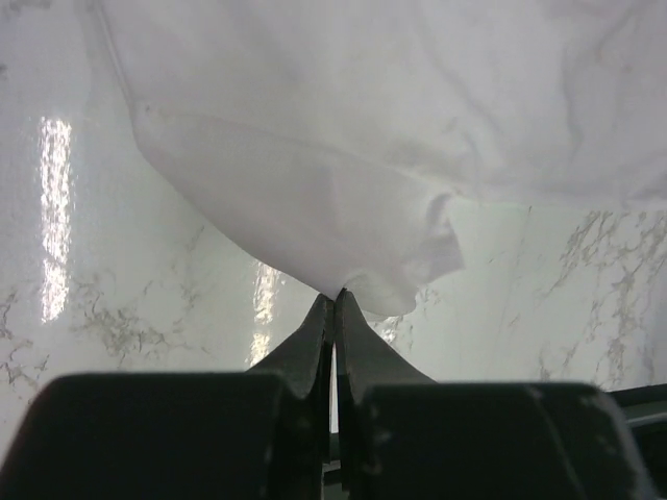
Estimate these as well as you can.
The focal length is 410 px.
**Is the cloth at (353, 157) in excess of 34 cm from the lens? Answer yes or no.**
No

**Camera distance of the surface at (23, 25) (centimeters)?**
15.6 cm, roughly.

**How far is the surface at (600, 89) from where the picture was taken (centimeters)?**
29.7 cm.

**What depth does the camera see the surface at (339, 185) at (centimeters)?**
Roughly 22.7 cm.

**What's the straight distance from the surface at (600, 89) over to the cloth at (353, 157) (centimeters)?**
20.9 cm

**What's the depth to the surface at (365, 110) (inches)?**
Depth: 8.8 in.

